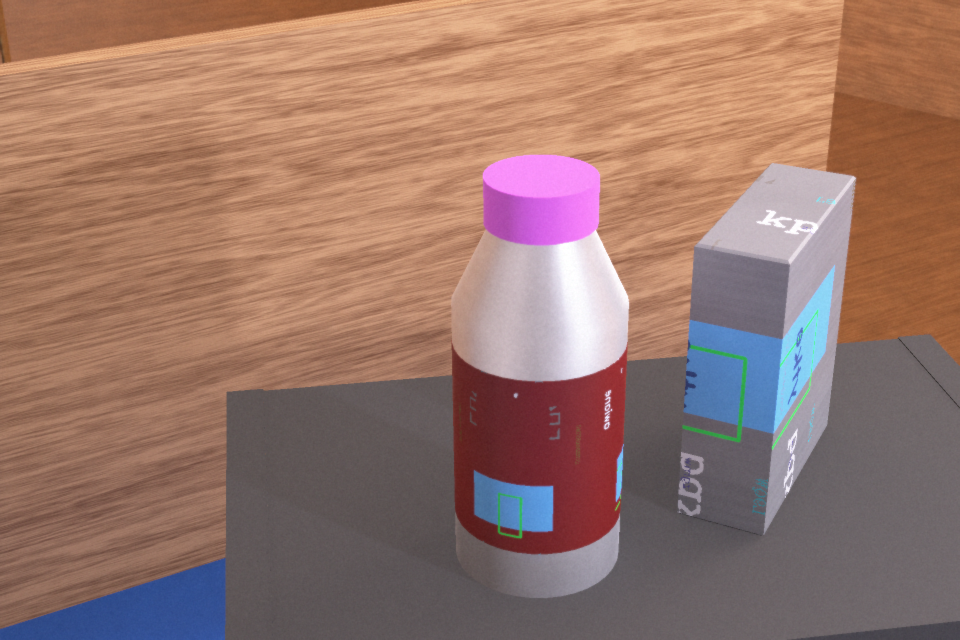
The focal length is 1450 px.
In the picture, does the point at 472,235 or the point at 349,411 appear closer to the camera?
the point at 349,411

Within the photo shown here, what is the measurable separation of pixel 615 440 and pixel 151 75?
1.438 feet

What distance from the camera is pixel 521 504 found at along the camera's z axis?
0.391 metres

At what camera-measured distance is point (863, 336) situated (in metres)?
2.493

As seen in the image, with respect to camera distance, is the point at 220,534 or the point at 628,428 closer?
the point at 628,428

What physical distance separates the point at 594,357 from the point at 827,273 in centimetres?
9.9

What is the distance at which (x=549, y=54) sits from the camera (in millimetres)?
864

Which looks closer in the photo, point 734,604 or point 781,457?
point 734,604

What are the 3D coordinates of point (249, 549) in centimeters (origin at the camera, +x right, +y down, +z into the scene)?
(-6.8, 6.7, 42.6)

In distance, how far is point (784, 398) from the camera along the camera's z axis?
41.7 cm

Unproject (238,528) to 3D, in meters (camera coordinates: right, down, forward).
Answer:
(-0.072, 0.063, 0.435)

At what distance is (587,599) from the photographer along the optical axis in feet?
1.326

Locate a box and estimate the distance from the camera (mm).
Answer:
(762,344), 403 mm

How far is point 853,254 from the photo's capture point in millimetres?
2794

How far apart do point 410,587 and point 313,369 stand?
470mm

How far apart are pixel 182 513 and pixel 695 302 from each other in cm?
53.0

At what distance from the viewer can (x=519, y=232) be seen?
0.365 m

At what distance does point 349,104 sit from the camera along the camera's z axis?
31.93 inches
